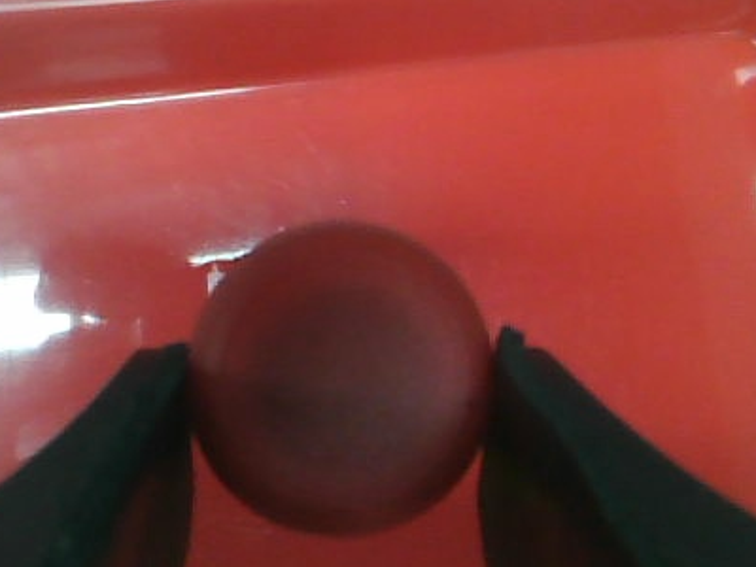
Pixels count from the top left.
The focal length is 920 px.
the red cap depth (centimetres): 11.2
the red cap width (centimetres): 3.7
